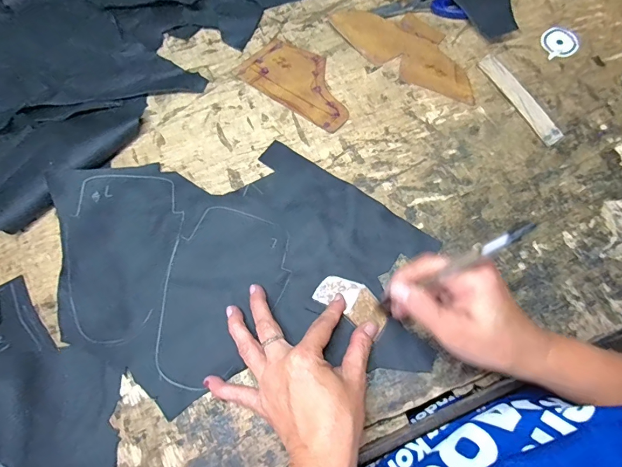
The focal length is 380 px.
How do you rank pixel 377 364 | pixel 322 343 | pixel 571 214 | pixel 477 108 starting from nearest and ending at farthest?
pixel 322 343 < pixel 377 364 < pixel 571 214 < pixel 477 108

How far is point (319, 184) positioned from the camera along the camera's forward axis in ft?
1.25

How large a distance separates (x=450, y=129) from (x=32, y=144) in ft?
1.41

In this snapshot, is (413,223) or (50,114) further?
(50,114)

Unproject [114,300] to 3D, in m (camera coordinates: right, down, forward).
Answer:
(-0.177, 0.060, 0.347)

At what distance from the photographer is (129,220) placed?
14.62 inches

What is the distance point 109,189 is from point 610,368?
1.468ft

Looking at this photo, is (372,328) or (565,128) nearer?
(372,328)

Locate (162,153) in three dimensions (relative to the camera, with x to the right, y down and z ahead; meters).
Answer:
(-0.156, -0.083, 0.403)

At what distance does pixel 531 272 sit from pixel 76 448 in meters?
0.41

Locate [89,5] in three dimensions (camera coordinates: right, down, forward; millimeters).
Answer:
(-267, -275, 464)

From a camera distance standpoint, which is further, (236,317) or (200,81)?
(200,81)

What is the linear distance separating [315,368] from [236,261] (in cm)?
13.0

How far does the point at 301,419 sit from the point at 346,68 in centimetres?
35.8

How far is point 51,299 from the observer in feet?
1.15

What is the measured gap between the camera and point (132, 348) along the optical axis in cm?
32.9

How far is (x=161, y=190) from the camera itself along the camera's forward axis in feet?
1.26

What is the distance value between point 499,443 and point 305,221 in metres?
0.23

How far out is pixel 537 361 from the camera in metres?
0.27

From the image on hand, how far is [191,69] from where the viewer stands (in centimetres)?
43.8

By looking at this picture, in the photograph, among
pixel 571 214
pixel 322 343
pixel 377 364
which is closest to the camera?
pixel 322 343

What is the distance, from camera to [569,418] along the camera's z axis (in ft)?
0.81

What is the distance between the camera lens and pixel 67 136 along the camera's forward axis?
0.39 metres
